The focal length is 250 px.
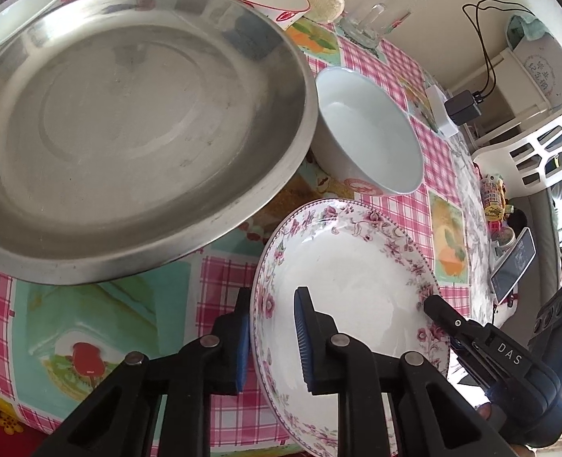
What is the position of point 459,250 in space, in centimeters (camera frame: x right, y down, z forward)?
(25.7, 3.0, 28.5)

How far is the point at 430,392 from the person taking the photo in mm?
53

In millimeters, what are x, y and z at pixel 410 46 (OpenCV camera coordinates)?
(342, -472, 441)

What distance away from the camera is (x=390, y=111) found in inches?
7.55

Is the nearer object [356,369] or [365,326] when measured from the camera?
[356,369]

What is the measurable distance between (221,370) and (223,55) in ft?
0.632

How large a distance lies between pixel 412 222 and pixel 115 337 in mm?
278

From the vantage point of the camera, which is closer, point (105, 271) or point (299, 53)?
point (105, 271)

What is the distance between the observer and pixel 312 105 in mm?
122

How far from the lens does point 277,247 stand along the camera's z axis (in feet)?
0.443

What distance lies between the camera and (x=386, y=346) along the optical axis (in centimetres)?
17.2

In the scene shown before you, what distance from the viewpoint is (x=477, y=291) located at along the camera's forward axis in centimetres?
30.1

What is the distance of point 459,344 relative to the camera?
149 millimetres

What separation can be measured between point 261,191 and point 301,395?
122 mm

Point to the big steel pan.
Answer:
(124, 116)

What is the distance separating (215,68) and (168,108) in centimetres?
5.1

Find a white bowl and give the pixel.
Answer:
(4, 21)

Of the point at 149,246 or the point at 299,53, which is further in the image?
the point at 299,53

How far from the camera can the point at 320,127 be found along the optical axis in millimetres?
138

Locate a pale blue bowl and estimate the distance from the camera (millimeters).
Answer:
[368, 132], 197 millimeters

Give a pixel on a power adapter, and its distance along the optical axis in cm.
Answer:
[463, 102], 31.3 cm

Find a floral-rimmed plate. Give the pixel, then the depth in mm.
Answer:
(352, 276), 180 mm
